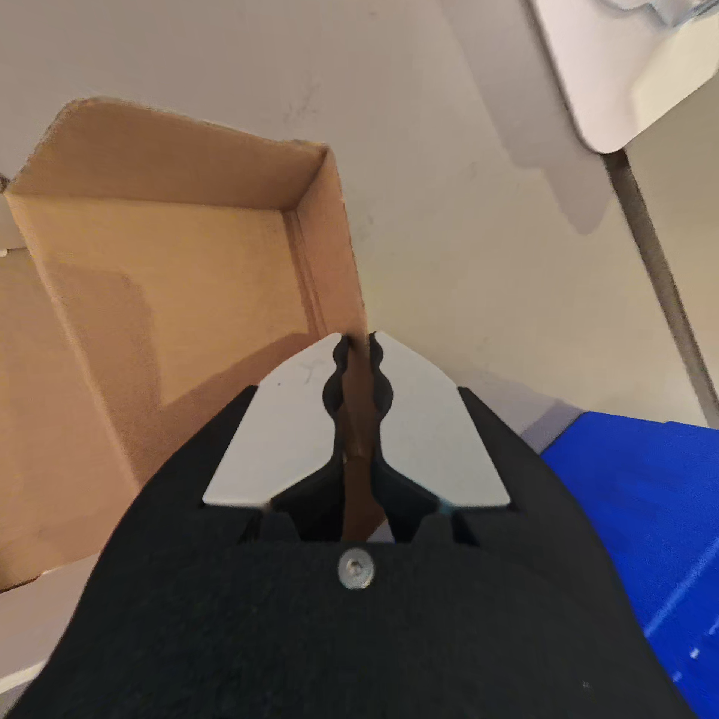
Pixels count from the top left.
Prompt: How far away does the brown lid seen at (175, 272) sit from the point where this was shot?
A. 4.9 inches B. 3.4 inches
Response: A.

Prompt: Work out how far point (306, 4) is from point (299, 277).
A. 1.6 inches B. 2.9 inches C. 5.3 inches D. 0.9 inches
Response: C.

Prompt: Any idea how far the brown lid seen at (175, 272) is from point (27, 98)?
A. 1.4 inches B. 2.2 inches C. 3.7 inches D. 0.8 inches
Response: C.

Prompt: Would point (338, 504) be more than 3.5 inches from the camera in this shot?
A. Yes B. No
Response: A.

